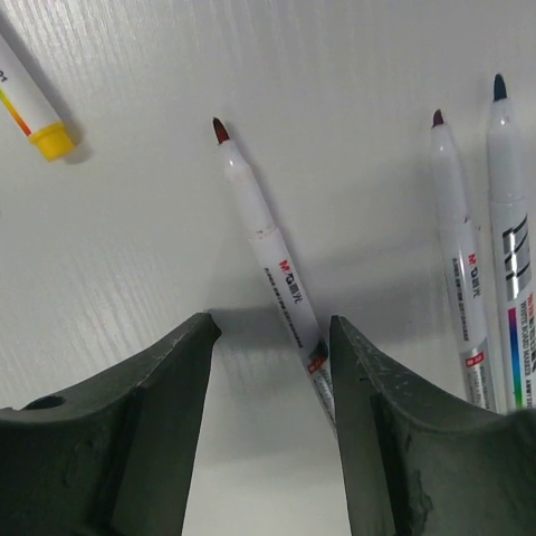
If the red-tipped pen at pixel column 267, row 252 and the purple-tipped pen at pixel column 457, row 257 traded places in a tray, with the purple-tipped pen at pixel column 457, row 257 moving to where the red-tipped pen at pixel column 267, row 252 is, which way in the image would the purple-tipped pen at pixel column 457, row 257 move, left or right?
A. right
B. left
B
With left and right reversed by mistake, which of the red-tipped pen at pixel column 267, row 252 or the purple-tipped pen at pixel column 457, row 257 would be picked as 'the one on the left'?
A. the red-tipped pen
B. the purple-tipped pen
B
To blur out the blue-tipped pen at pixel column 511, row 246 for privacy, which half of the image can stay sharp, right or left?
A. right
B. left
B
